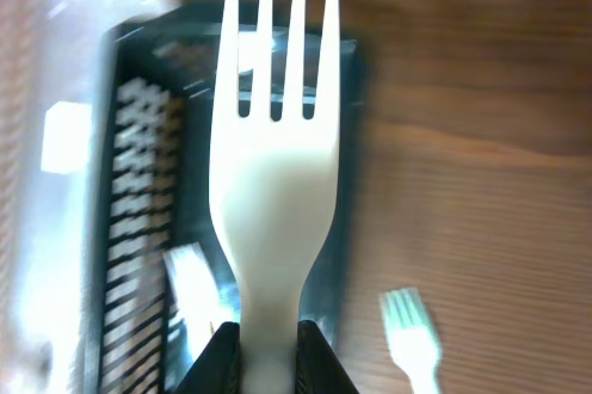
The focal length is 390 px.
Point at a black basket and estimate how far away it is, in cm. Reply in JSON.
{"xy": [153, 211], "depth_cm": 24.4}
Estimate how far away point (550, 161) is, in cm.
23.4
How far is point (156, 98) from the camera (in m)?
0.231
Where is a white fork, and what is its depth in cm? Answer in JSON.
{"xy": [272, 247], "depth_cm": 8.8}
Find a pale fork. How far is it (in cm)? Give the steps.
Pixel: (409, 331)
Endpoints: (396, 364), (440, 353)
Size in pixels = sqrt((440 - 396)^2 + (364 - 353)^2) = 45 px
Actual size ≈ 2.9 cm
Depth = focal length * actual size / size in pixels = 390 * 2.9 / 45 = 25.1 cm
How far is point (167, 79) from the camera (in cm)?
23.2
